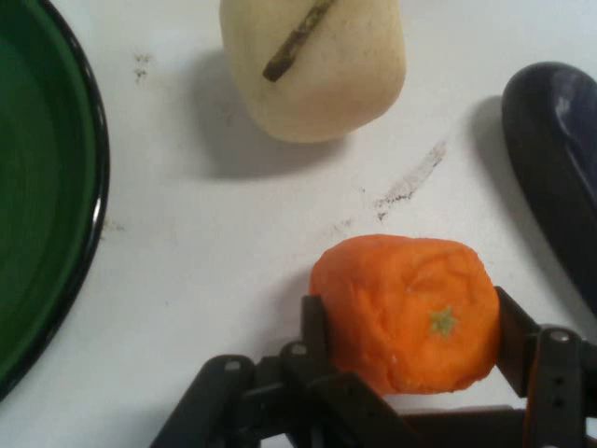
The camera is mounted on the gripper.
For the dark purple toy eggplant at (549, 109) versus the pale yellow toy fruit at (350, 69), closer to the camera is the pale yellow toy fruit.
